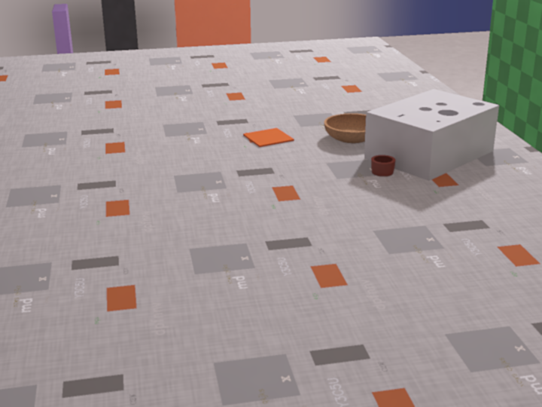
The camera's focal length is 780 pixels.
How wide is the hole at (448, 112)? 28 mm
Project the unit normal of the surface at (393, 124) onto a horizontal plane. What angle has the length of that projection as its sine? 89 deg
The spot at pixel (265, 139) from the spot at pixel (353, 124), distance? 139 mm
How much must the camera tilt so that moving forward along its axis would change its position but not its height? 25 deg
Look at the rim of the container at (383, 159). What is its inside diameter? 24 mm
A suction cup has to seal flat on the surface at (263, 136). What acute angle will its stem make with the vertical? 0 deg
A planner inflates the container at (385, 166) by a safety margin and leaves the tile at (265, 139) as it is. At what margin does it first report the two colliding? 150 mm
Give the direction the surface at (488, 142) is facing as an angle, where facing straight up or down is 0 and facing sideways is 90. 90 deg
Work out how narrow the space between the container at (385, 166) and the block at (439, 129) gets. 5 mm
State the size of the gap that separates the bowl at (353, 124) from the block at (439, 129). 23 mm
